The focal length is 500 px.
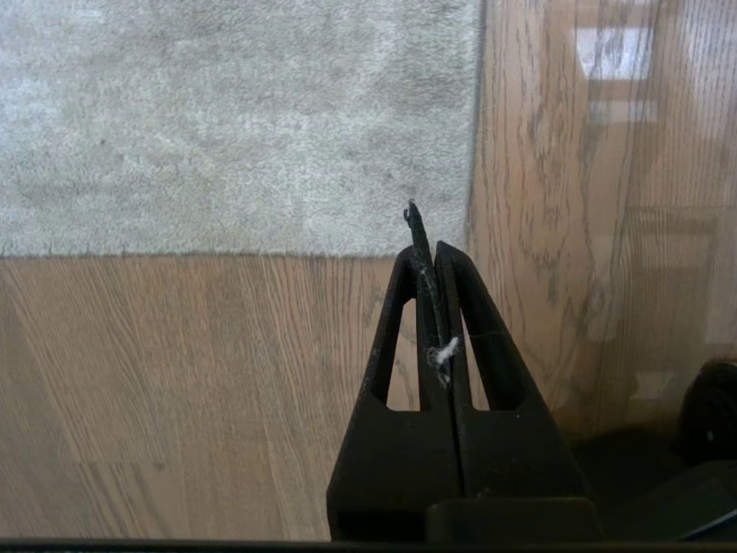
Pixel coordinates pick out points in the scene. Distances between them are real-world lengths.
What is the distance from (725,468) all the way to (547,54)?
0.354 m

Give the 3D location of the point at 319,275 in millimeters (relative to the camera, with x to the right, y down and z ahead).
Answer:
(-49, -1, 512)

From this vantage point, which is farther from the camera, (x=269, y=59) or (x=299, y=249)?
(x=299, y=249)

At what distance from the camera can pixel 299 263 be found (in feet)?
1.668

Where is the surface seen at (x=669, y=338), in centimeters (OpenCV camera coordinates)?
(31.8, 6.5, 51.0)

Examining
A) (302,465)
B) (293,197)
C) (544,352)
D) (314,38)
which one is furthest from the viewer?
(302,465)

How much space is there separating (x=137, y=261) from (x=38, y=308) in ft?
0.449

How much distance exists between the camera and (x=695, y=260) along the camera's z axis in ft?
1.557

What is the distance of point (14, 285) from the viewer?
545mm

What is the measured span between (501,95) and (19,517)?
79.9 cm

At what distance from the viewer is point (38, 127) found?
468 millimetres

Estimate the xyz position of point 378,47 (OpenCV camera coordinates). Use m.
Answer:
(0.009, -0.187, 0.410)

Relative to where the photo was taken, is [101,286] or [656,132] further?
[101,286]

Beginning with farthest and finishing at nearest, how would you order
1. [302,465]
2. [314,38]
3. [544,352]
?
[302,465] > [544,352] > [314,38]

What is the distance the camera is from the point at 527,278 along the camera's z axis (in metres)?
0.496

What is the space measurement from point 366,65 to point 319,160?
90 mm

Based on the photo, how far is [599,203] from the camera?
461 millimetres

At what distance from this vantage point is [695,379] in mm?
526

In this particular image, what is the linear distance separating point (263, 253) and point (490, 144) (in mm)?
236

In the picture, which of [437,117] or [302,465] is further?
[302,465]

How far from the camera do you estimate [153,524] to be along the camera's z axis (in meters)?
0.671

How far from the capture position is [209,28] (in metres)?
0.420

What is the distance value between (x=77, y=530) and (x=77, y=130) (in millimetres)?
541
